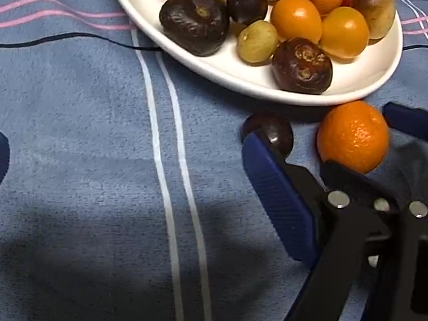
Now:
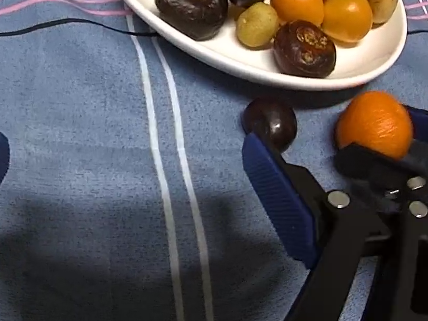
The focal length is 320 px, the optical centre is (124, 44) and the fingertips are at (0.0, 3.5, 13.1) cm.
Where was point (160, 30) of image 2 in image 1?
[163, 45]
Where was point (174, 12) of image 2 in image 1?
[178, 28]
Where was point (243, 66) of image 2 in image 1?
[243, 82]
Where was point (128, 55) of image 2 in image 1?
[133, 70]
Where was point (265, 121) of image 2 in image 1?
[263, 135]
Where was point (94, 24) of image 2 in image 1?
[100, 38]
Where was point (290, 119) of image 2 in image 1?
[287, 133]
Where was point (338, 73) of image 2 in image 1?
[334, 89]
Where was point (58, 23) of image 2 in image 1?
[65, 37]
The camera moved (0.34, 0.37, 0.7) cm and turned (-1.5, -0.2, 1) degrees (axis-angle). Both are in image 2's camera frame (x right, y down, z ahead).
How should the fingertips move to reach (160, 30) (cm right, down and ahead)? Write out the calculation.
Match in image 1: (163, 45)
Lens distortion: small
With the camera's turn undone = (163, 45) rotated by (1.5, 0.2, -1) degrees = (164, 36)
Parallax in y = 36 - 30 = 6 px, too small to triangulate
Estimated depth: about 16.4 cm
Right of the camera = (x - centre x) * depth / focal length = (160 - 124) * 16.4 / 320 = 1.8 cm
Down from the camera = (y - centre y) * depth / focal length = (30 - 44) * 16.4 / 320 = -0.7 cm
Offset = (right, down, depth) - fingertips = (1.8, -0.7, 16.4) - (0.0, 3.5, 13.1) = (1.8, -4.2, 3.3) cm
Between the fingers? no
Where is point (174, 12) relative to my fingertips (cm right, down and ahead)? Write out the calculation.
Match in image 1: (178, 28)
Lens distortion: small
With the camera's turn undone = (178, 28) rotated by (1.5, 0.2, -1) degrees = (179, 19)
Parallax in y = 19 - 12 = 7 px, too small to triangulate
Estimated depth: about 18.1 cm
Right of the camera = (x - centre x) * depth / focal length = (174 - 124) * 18.1 / 320 = 2.8 cm
Down from the camera = (y - centre y) * depth / focal length = (12 - 44) * 18.1 / 320 = -1.8 cm
Offset = (right, down, depth) - fingertips = (2.8, -1.8, 18.1) - (0.0, 3.5, 13.1) = (2.8, -5.3, 5.0) cm
Between the fingers? no
